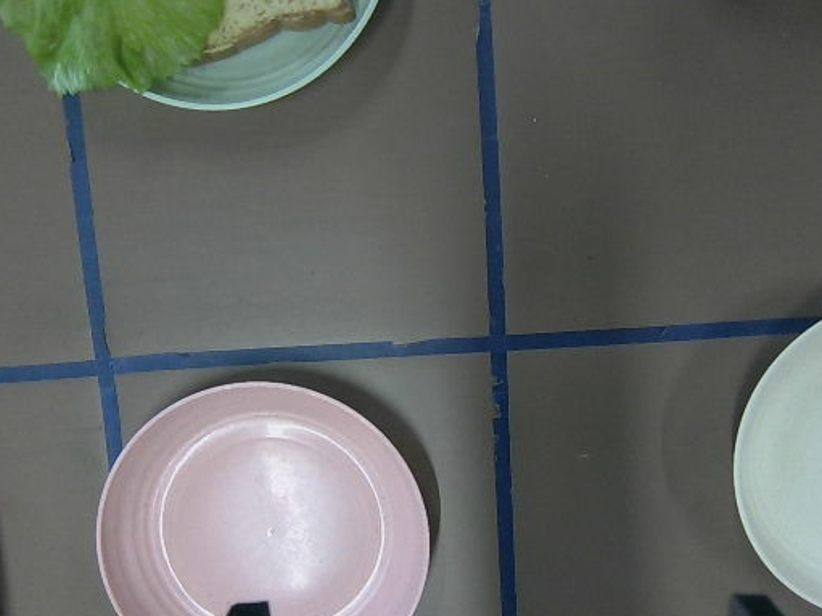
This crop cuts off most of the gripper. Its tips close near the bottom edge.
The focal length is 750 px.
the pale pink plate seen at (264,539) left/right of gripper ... Left.
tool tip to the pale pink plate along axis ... 30.8 cm.
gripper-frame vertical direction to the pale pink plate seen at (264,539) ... Down.
